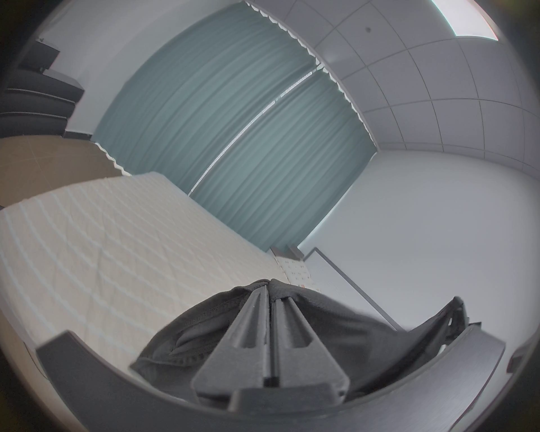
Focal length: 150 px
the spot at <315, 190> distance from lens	2.035 m
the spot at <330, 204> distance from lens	2.185 m
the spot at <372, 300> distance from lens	1.014 m
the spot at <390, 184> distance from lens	1.603 m
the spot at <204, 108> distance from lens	1.336 m
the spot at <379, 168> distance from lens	1.917 m
